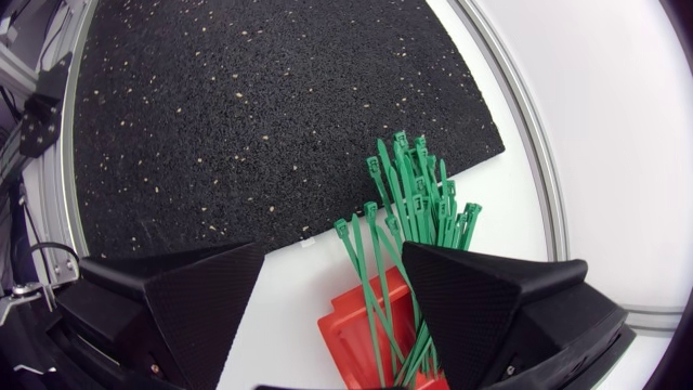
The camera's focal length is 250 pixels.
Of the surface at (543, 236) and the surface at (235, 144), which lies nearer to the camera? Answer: The surface at (235, 144).
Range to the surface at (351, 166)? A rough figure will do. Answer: 255 millimetres.
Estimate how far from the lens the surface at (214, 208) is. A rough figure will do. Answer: 222 millimetres.
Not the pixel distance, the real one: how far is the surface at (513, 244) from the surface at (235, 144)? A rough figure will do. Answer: 414 millimetres.
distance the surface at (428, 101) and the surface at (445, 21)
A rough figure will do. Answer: 204 millimetres.
